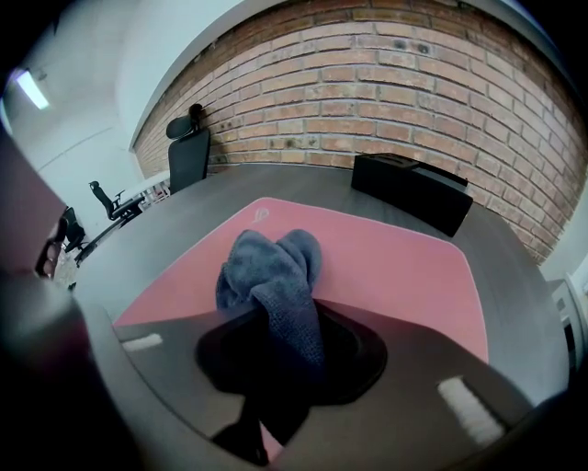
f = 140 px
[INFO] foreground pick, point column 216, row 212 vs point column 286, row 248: point column 286, row 248
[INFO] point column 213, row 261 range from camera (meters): 0.170
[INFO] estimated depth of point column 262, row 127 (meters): 0.517
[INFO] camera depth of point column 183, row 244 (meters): 0.201
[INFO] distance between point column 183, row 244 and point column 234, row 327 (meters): 0.215
